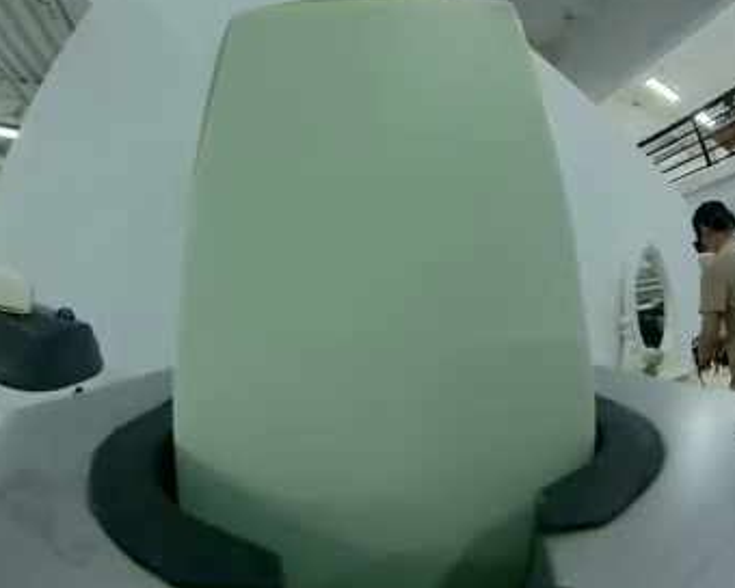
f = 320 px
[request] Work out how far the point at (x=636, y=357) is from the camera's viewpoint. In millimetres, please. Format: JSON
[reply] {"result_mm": 1385}
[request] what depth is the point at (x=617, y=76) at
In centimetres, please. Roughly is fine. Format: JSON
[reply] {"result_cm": 344}
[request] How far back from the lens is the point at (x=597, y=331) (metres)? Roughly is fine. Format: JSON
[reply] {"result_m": 1.43}
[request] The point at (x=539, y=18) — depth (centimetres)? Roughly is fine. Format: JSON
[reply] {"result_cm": 336}
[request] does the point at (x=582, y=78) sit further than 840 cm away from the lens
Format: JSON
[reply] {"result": false}
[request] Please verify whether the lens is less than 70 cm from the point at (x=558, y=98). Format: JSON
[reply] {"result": false}
